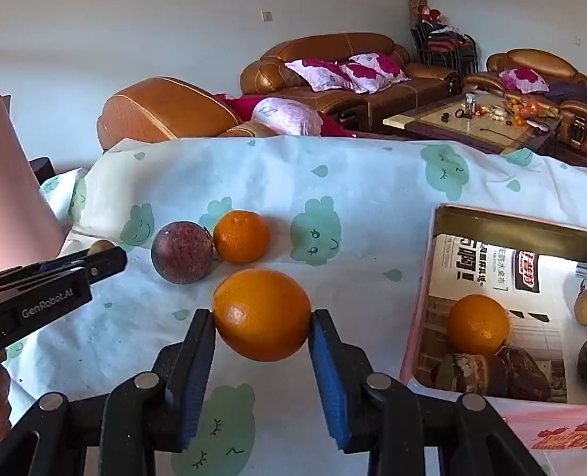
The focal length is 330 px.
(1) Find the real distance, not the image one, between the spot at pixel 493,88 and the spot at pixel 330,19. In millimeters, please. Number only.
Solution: 1795
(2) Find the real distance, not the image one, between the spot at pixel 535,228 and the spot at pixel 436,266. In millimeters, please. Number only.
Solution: 89
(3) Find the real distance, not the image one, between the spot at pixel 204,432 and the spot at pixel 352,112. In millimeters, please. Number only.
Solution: 2170
